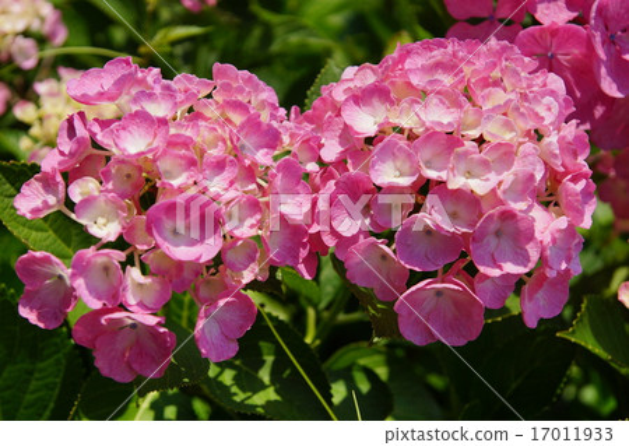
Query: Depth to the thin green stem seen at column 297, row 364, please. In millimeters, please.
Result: 640 millimeters.
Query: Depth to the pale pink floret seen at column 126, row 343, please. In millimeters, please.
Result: 558 millimeters.
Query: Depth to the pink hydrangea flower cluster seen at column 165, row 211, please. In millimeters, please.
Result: 535 millimeters.
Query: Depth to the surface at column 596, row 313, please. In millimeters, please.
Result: 663 millimeters.
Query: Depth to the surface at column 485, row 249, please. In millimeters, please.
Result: 547 millimeters.
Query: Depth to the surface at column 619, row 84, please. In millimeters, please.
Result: 664 millimeters.
